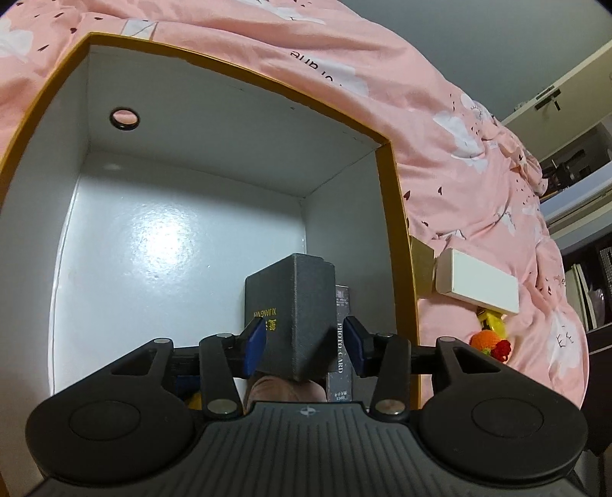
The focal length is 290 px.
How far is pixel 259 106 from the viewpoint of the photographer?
16.0cm

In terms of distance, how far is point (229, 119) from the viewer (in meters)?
0.17

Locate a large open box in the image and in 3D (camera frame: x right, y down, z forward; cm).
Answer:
(394,213), at (5.7, -2.8, 18.2)

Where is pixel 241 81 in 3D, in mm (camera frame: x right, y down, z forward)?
(-38, -101, 139)

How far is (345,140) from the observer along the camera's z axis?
0.634 ft

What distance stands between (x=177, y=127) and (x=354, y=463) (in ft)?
0.68

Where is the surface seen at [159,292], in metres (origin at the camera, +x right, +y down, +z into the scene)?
(-0.105, 0.026, 0.184)

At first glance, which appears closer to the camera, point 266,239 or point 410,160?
point 266,239

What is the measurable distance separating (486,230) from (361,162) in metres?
0.41

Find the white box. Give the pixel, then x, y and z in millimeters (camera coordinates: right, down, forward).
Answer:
[482, 283], at (230, 35, 325)

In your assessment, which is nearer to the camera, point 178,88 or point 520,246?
point 178,88

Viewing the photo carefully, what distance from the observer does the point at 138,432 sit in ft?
0.15

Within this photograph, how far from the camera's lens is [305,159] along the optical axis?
217mm

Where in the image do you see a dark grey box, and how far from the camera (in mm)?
(301, 306), 152 mm

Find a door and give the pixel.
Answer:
(574, 114)

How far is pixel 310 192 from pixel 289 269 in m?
0.13

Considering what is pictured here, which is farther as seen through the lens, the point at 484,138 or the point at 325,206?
the point at 484,138

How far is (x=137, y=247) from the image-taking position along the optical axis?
0.598 feet

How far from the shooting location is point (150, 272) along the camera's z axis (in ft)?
0.60

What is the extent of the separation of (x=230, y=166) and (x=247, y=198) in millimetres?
33

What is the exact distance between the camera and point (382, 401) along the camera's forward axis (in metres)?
0.06
